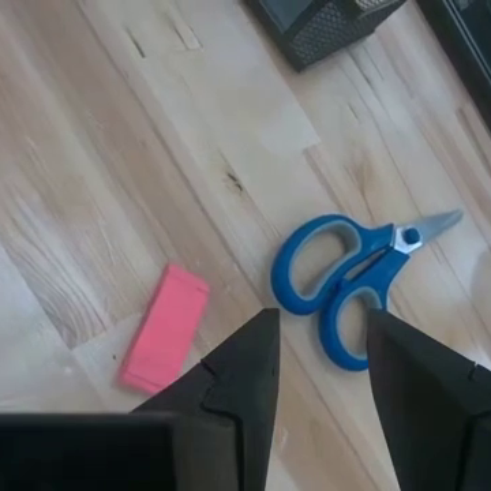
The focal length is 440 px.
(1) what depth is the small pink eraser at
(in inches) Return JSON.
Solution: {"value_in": 6.4}
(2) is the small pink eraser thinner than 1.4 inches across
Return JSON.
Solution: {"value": true}
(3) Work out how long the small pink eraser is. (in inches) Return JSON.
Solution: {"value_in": 1.9}
